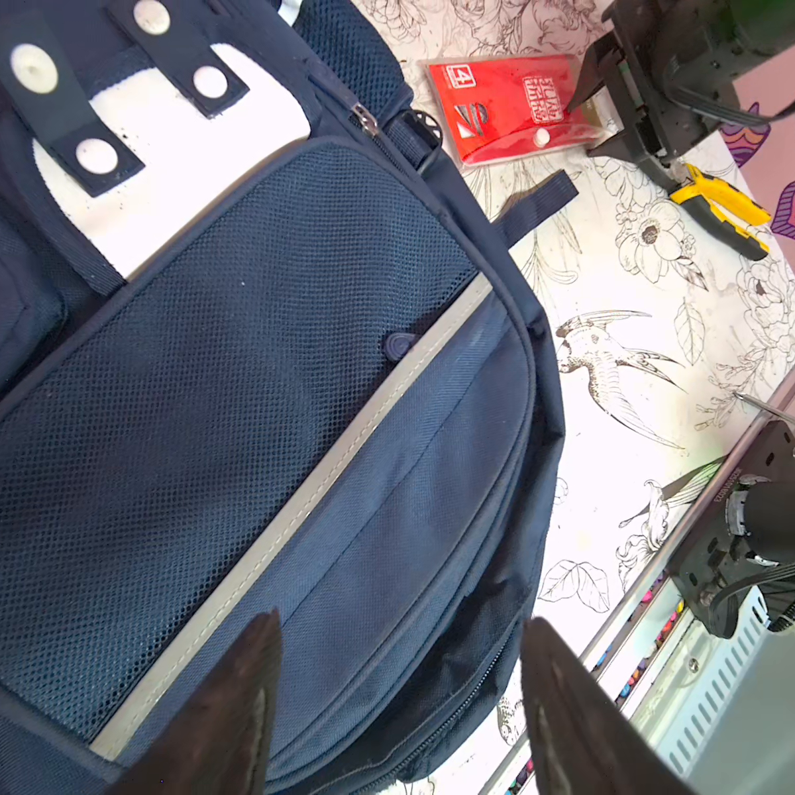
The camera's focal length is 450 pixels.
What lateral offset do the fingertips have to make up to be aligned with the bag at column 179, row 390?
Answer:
8.3cm left
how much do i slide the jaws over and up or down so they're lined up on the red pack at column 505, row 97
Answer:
9.3cm right and 12.4cm up
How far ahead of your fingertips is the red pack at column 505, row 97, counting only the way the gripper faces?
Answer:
36.3cm
